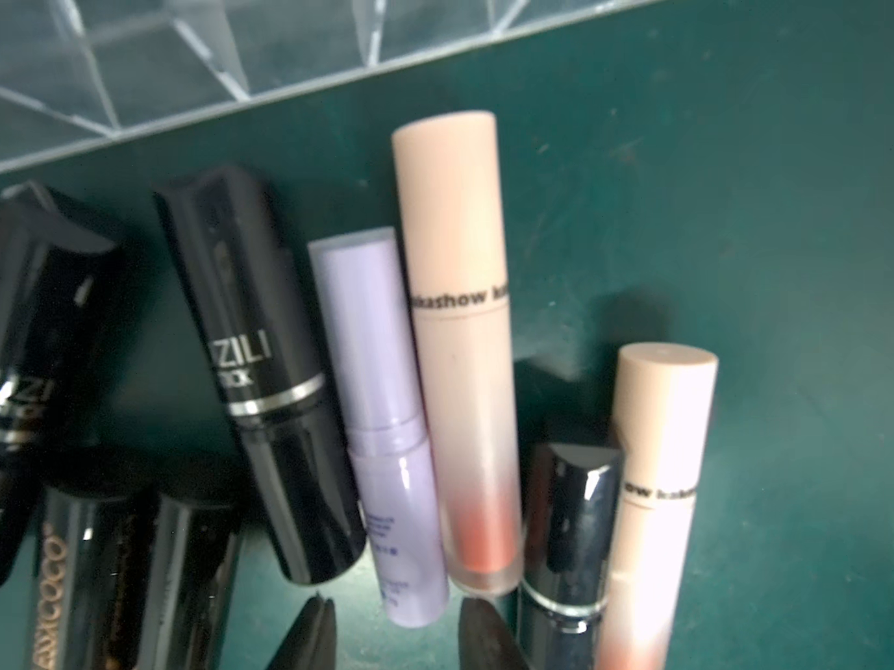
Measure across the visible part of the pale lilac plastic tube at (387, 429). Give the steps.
Real size ≈ 1.6 cm
Endpoints: (348, 437), (424, 422)
Size in the image = √((424 − 348)² + (437 − 422)²) = 77 px
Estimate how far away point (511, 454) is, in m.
0.094
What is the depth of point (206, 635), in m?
0.095
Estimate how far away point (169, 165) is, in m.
0.083
